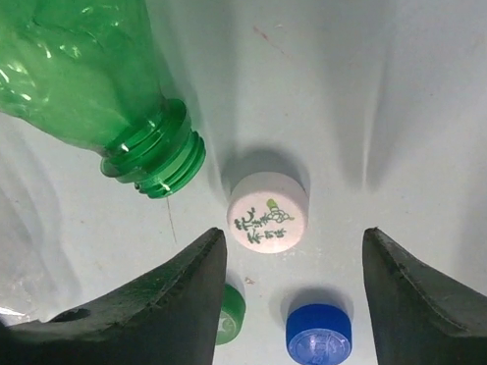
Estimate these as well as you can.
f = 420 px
Quick check: fingertips to the white cap at 269,201, along the approach axis, how far?
~7 mm

lateral delta fingertips to the blue cap at 318,330
11 mm right

Please report the left/right offset of the green cap at 232,314 from the gripper.
26 mm left

Need the left-right offset of the white cap at 269,201 wrt the fingertips.
8 mm left

How far off is the green bottle at 18,25 from the hand's fingertips?
~99 mm

